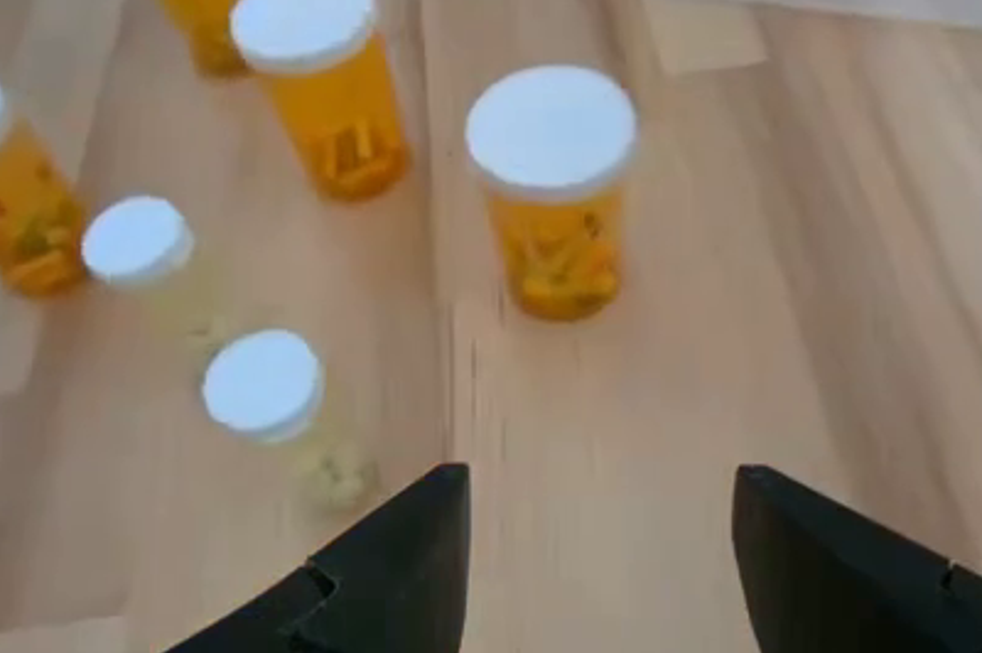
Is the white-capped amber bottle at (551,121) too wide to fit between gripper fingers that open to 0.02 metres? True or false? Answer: True
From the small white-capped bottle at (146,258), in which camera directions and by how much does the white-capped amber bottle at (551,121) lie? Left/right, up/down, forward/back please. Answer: 0.105 metres right, 0.037 metres up, 0.005 metres forward
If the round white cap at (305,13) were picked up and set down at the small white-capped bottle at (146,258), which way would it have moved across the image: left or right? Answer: Left
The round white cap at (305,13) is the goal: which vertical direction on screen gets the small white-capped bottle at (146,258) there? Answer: Up
